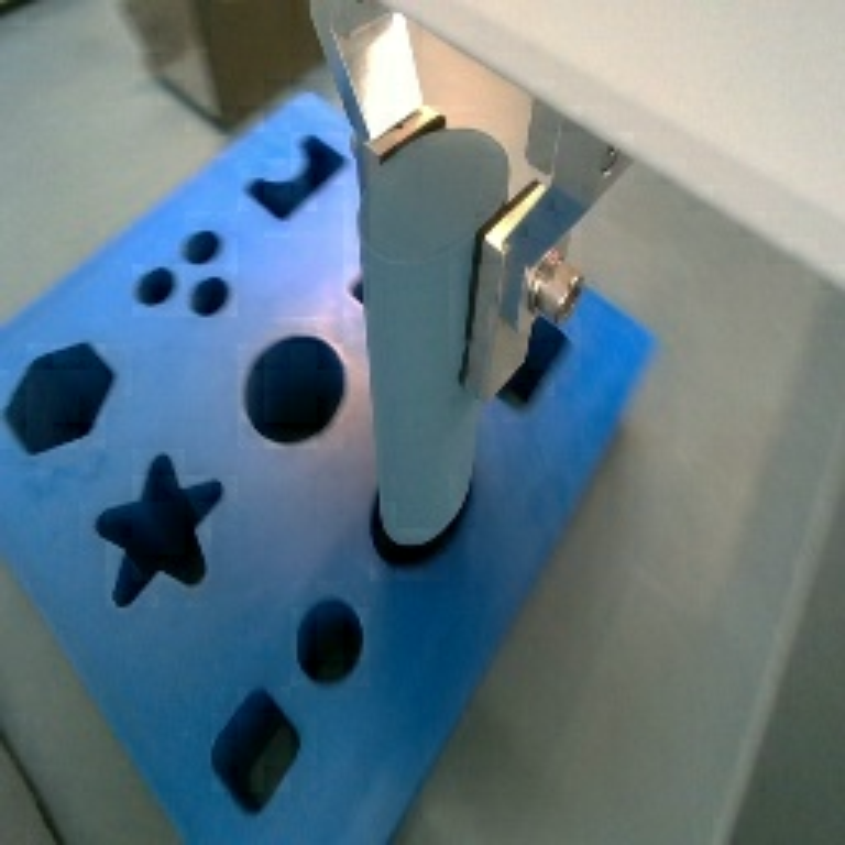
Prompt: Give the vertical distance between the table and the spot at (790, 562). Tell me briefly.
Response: Relative to the table, the height of the spot at (790, 562) is 0.0 centimetres.

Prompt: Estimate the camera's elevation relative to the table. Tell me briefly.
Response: The lens's height over the table is 22.5 centimetres.

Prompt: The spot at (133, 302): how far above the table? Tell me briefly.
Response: Relative to the table, the height of the spot at (133, 302) is 4.8 centimetres.

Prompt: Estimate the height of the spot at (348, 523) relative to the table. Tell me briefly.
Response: Relative to the table, the height of the spot at (348, 523) is 4.9 centimetres.

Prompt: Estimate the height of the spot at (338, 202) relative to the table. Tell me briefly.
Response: Relative to the table, the height of the spot at (338, 202) is 4.9 centimetres.

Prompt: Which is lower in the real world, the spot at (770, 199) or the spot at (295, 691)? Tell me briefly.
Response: Of the spot at (770, 199) and the spot at (295, 691), the spot at (295, 691) is lower.

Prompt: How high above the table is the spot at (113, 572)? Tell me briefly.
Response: Relative to the table, the height of the spot at (113, 572) is 4.9 centimetres.

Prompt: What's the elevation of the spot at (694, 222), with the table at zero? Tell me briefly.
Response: Relative to the table, the height of the spot at (694, 222) is 0.0 centimetres.

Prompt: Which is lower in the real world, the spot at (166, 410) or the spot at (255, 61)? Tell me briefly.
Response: The one that's lower is the spot at (255, 61).

